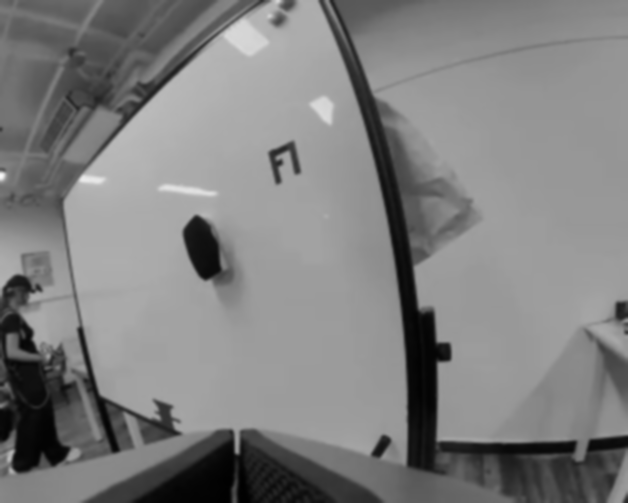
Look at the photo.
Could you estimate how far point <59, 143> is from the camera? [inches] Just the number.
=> 75.9
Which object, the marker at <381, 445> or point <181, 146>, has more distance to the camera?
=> point <181, 146>
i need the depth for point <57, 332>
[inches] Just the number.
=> 103.2
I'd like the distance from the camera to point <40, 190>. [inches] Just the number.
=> 104.1
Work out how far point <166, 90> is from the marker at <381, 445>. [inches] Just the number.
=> 32.1
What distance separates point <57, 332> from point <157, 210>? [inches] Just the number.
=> 155.5
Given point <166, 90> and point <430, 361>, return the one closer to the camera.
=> point <430, 361>
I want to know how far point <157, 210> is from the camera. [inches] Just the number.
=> 22.4
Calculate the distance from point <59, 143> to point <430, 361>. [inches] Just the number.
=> 129.3
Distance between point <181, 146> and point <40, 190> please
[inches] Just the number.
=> 161.2
